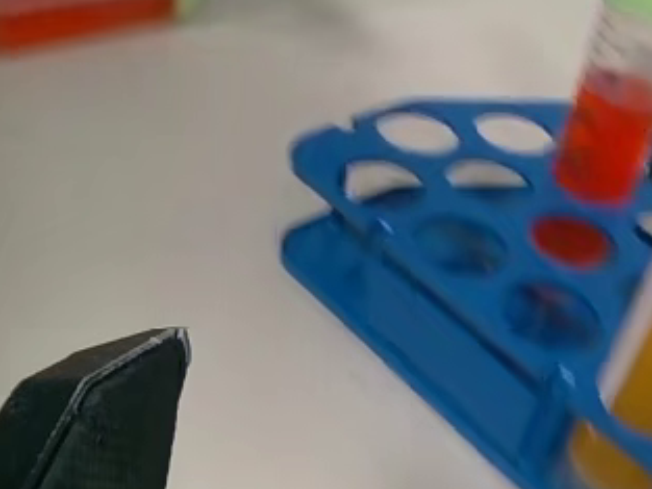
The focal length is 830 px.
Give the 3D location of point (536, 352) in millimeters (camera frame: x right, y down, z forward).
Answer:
(53, 27, 202)

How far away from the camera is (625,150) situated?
24.6 centimetres

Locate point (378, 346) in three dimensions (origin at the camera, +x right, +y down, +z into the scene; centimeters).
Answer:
(1.6, 3.2, 25.3)

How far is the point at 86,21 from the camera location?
1.248 ft

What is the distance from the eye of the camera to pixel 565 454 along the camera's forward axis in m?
0.210

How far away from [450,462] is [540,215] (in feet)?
0.263

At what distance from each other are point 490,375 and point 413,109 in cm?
11.1

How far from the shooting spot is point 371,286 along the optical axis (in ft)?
0.801

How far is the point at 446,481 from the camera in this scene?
23.1 centimetres

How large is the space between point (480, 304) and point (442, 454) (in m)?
0.053

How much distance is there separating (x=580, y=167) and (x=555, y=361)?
0.081 metres

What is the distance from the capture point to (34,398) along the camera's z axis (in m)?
0.075

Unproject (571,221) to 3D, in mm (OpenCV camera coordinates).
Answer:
(77, -7, 252)

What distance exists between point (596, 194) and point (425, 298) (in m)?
0.072

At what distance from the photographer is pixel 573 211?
0.254 meters

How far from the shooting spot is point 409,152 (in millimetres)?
265

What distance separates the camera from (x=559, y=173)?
0.864 ft

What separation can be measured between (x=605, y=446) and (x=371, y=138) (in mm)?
123
